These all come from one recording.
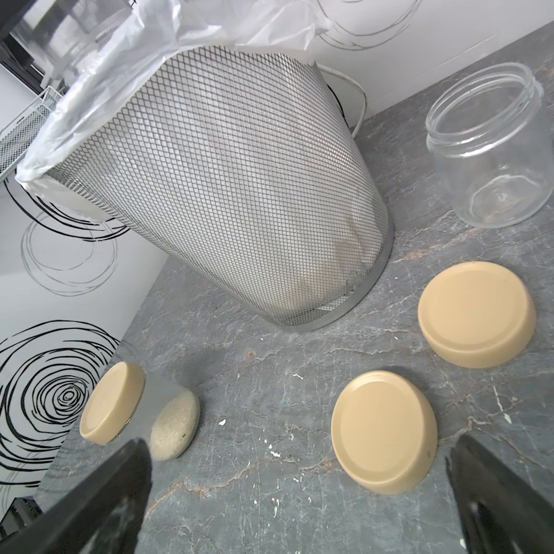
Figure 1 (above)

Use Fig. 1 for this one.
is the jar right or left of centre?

Right.

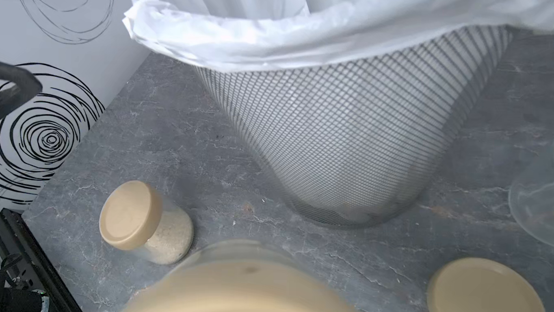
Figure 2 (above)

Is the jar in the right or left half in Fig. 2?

Left.

